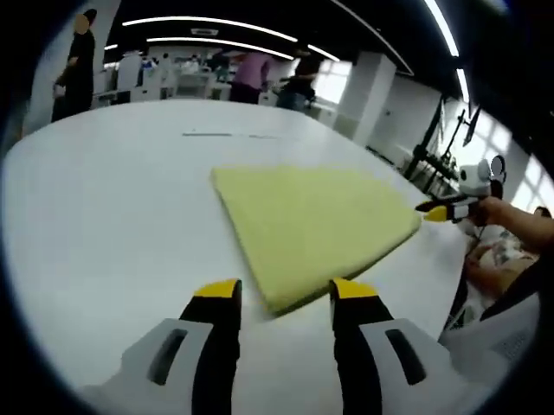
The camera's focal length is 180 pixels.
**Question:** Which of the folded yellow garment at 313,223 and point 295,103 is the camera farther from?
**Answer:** It's point 295,103.

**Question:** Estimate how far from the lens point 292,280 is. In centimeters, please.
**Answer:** Estimated at 15.5 cm.

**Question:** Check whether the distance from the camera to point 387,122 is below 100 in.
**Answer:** no

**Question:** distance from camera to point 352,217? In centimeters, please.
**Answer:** Depth: 26.7 cm.

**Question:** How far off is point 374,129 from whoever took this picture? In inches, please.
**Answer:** Somewhere near 171.1 in.

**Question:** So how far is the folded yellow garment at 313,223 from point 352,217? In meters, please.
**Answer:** That's roughly 0.076 m.

